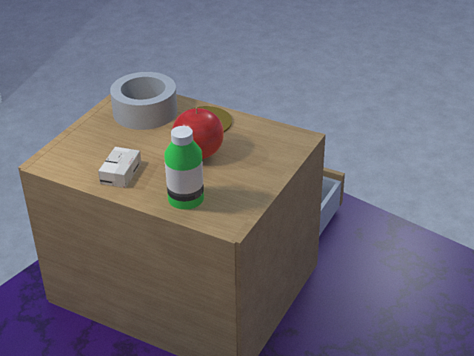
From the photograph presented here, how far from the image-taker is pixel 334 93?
3.757 meters

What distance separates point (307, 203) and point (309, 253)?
0.432 feet

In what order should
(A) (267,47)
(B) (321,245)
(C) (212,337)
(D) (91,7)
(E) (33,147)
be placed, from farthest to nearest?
(D) (91,7) → (A) (267,47) → (E) (33,147) → (B) (321,245) → (C) (212,337)

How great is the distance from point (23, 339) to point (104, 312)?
0.145 meters

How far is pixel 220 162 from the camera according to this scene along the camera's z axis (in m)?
1.263

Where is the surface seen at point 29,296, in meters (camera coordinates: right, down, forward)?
(-0.372, 0.212, 1.440)

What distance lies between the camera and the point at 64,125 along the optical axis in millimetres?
3568

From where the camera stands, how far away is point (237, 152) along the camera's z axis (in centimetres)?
128.4

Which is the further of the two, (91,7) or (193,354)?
(91,7)

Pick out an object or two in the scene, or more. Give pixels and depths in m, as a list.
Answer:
- box (120, 167): 1.212 m

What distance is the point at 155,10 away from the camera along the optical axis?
4.512m

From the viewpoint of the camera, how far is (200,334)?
126.3cm

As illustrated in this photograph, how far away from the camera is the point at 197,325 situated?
1253 millimetres

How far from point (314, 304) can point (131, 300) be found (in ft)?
1.080

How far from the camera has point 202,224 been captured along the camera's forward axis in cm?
114.2

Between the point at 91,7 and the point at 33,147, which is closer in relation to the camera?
the point at 33,147

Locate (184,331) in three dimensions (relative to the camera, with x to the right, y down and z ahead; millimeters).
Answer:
(-85, 246, 1280)

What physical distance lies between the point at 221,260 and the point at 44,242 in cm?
35.5
